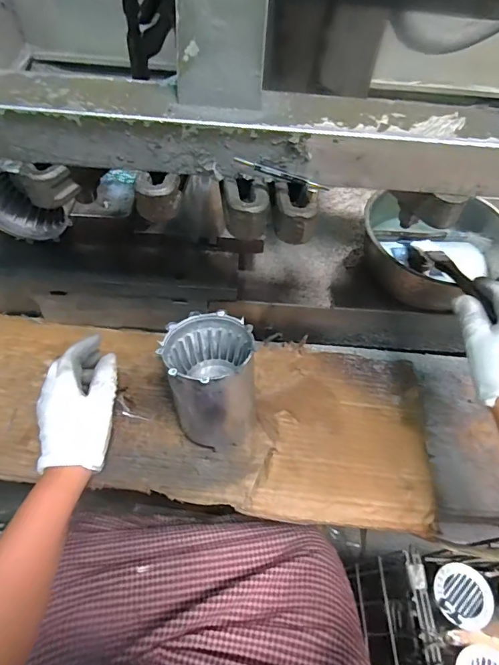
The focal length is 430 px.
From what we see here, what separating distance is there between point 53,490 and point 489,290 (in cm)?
46.6

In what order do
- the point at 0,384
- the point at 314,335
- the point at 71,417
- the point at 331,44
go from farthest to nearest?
the point at 331,44, the point at 314,335, the point at 0,384, the point at 71,417

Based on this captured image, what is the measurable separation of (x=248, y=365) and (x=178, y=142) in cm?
20.6

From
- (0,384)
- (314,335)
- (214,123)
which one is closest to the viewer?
(214,123)

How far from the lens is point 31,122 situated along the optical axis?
28.6 cm

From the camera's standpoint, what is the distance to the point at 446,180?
1.024ft

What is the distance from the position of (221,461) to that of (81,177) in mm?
314

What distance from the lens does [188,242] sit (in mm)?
528

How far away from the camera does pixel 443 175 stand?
30.9cm

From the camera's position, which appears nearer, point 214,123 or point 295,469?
point 214,123

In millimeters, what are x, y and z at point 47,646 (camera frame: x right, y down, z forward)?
(-228, 355, 489)

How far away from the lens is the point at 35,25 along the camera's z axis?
40.45 inches

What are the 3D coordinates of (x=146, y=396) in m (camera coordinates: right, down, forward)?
(-0.124, 0.077, 0.521)

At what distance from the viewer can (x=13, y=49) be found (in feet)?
3.368

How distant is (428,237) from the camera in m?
0.573

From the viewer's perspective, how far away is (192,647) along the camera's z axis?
49.4 cm

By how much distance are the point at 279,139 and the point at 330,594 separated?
548 mm

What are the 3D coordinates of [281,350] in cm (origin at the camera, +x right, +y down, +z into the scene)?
(4.2, 2.4, 57.4)

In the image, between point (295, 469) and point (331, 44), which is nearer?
point (295, 469)

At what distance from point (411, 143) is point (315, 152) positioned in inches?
2.53

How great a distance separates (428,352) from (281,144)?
1.383 feet

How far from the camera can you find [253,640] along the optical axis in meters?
0.500

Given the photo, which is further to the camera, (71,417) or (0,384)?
(0,384)
